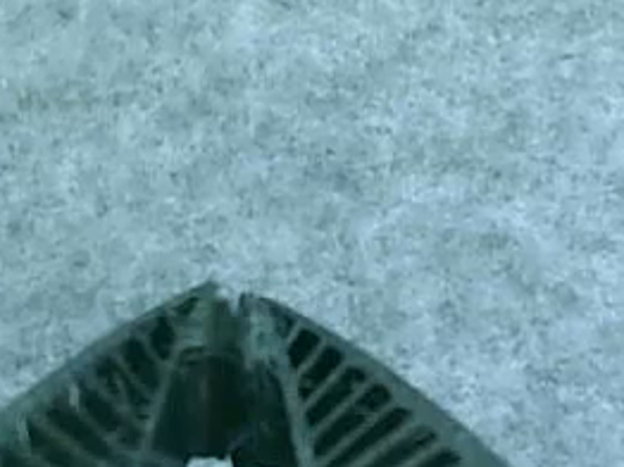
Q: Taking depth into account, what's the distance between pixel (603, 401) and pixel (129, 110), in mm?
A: 90
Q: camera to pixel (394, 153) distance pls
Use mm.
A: 182
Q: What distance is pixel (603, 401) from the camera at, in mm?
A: 169
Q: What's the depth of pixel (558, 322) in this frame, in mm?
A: 173
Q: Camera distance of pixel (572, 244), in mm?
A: 177
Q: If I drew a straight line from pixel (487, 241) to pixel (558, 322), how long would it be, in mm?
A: 17
